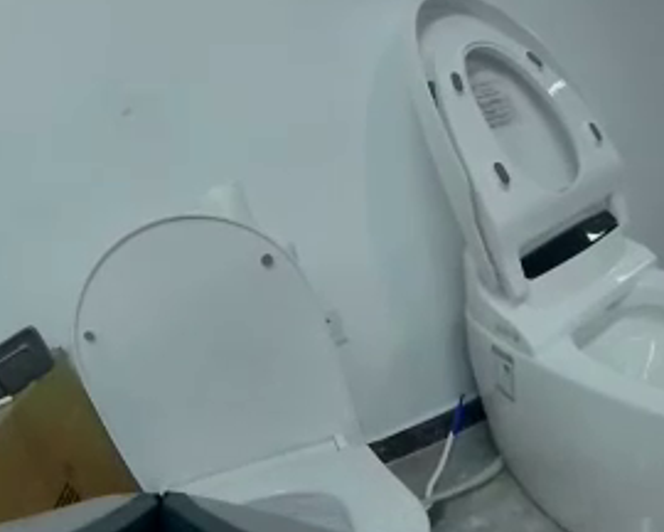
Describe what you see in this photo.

Two white toilets stand near a pale wall, both with their lids up. The one on the right is a bulkier model with a shiny black panel, and a cable or hose lies on the grey floor between them. Part of a brown box shows at the left, and dark gripper parts show at the bottom edge.

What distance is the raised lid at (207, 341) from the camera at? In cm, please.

48.2

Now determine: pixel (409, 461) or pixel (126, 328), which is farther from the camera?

pixel (409, 461)

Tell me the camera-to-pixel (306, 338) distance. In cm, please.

51.5

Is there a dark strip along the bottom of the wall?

Yes, there is.

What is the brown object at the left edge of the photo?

It looks like a cardboard box.

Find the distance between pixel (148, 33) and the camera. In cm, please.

65.1

